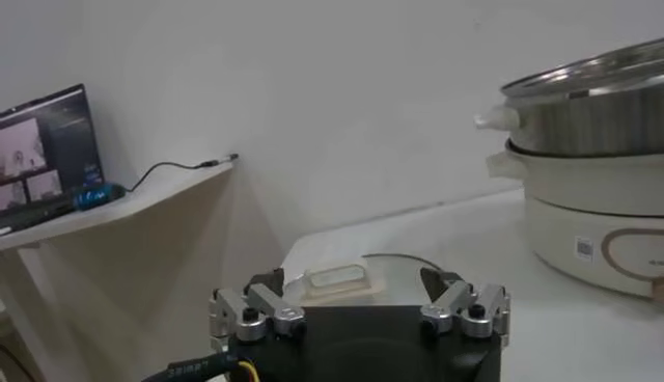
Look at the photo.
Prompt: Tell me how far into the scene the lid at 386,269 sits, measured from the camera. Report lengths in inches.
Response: Approx. 20.5 in.

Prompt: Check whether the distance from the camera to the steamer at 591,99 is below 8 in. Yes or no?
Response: No.

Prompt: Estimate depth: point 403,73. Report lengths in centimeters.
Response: Approx. 66.0 cm.

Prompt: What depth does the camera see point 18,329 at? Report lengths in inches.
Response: Approx. 31.0 in.

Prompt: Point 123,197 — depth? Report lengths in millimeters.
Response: Approx. 578 mm.

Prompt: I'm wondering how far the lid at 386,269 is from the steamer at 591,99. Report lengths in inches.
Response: Approx. 13.2 in.

